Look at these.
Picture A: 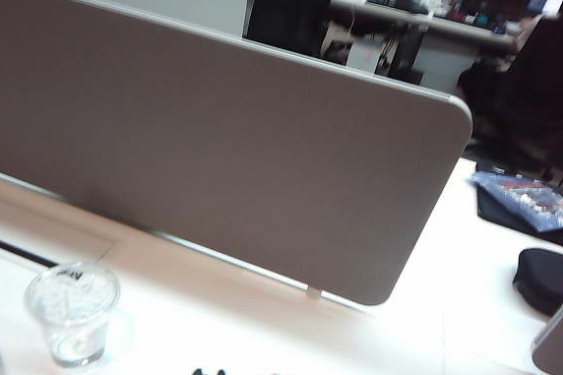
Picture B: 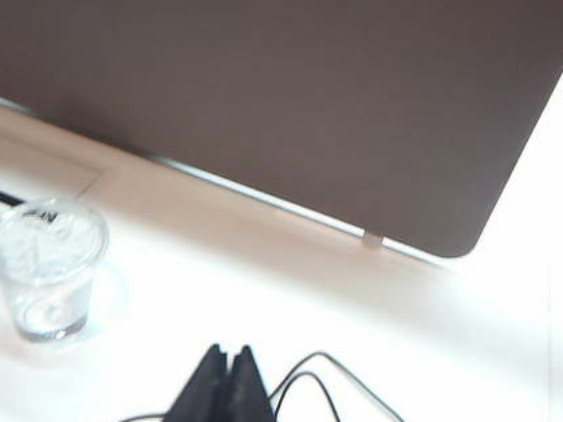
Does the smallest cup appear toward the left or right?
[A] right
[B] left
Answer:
[B]
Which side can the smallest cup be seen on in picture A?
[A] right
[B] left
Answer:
[B]
